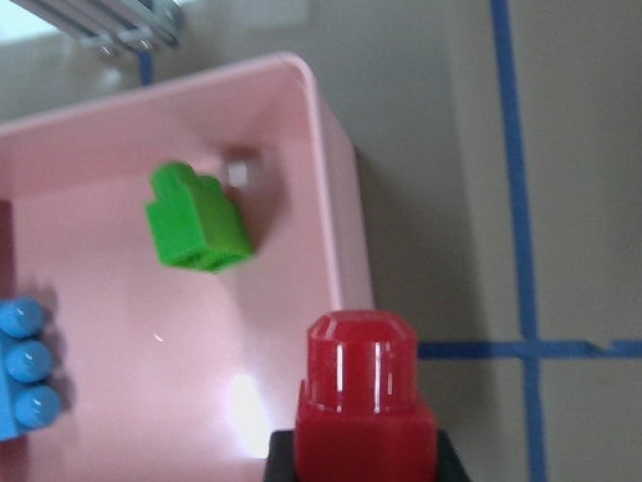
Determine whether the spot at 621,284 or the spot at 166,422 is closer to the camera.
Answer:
The spot at 621,284.
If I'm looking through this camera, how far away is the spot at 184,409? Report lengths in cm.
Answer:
Roughly 38.7 centimeters.
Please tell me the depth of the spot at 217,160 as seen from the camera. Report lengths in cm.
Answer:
Roughly 39.1 centimeters.
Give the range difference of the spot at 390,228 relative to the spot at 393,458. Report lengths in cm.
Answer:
Roughly 23.3 centimeters.
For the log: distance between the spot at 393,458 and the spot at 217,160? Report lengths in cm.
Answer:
Roughly 29.8 centimeters.
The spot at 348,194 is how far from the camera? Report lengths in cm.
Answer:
Roughly 31.9 centimeters.
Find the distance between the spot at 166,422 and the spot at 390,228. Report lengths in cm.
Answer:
Roughly 20.1 centimeters.
